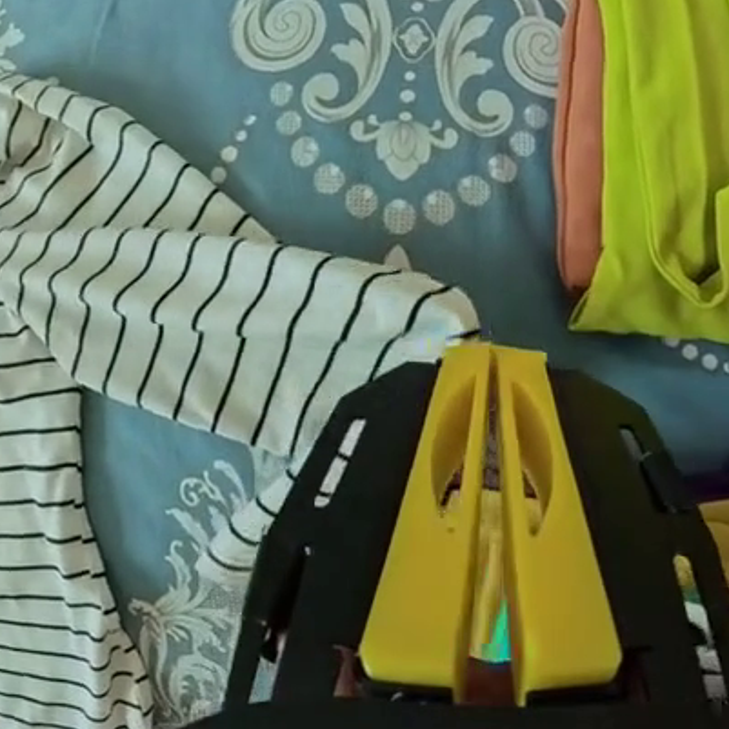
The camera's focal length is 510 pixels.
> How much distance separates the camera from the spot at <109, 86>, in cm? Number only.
30.8
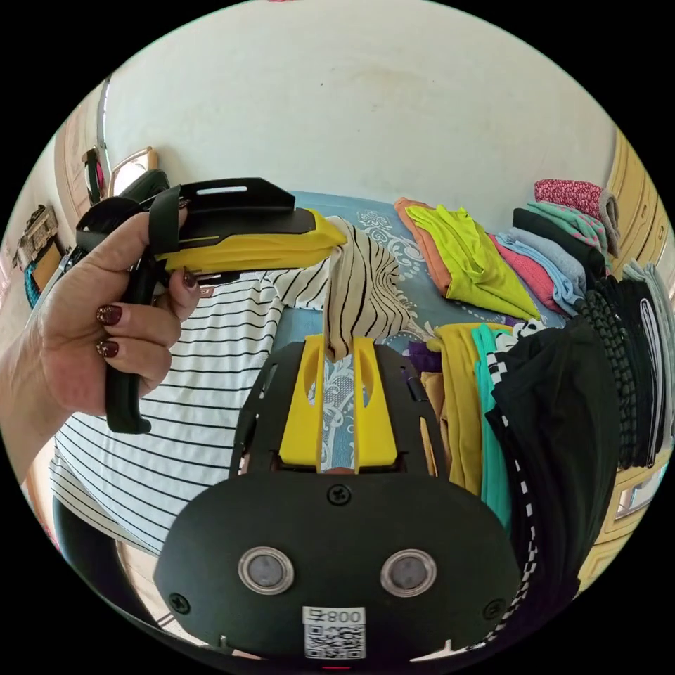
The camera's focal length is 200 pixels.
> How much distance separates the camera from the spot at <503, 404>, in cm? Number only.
12.1
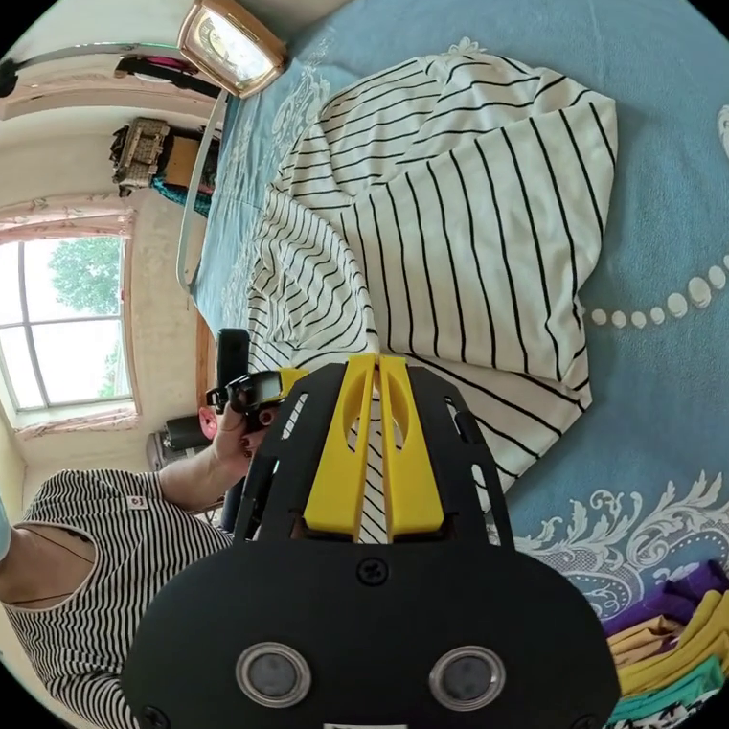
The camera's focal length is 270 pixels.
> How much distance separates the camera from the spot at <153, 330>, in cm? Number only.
237.9
